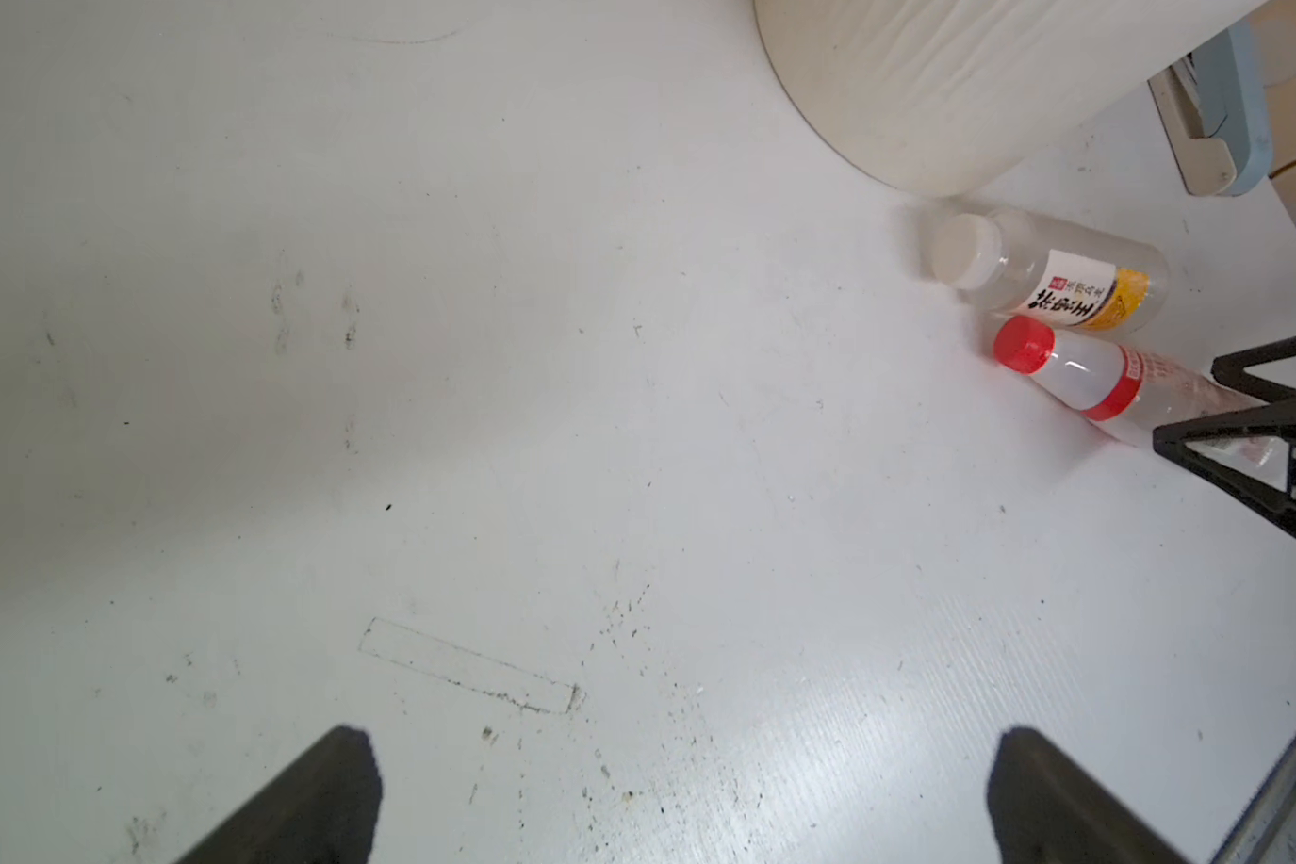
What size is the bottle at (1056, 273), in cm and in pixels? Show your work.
Actual size ~ 15.0 cm
Edges: (928, 242), (1163, 299)
Size in pixels = sqrt((1163 - 928)**2 + (299 - 242)**2) = 242 px
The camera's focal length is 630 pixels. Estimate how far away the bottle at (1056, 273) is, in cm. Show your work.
Depth = focal length * actual size / size in pixels = 630 * 15.0 / 242 = 39.0 cm
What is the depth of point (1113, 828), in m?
0.071
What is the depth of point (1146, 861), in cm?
6.7
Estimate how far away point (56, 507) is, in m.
0.216
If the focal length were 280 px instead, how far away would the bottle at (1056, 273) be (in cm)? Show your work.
Depth = focal length * actual size / size in pixels = 280 * 15.0 / 242 = 17.4 cm
